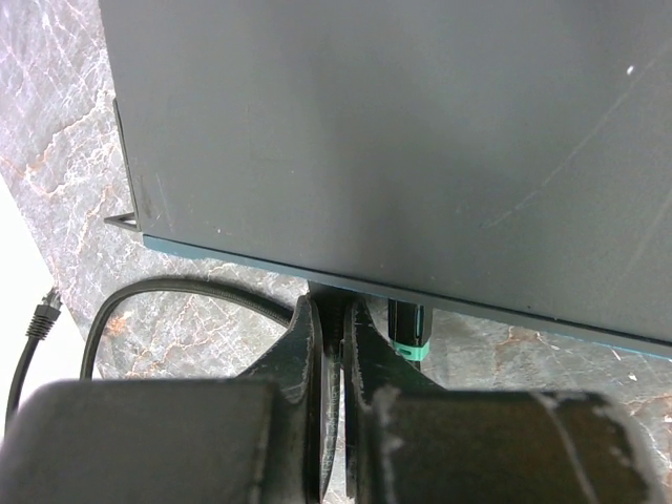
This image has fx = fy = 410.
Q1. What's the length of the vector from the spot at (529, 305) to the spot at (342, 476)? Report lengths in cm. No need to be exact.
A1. I'd say 15 cm.

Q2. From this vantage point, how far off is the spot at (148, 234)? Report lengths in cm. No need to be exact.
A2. About 13 cm.

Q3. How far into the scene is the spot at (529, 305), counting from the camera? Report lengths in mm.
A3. 79 mm, roughly.

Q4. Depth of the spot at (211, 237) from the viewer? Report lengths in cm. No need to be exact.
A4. Roughly 12 cm from the viewpoint.

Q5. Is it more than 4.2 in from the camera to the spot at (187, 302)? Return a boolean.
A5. true

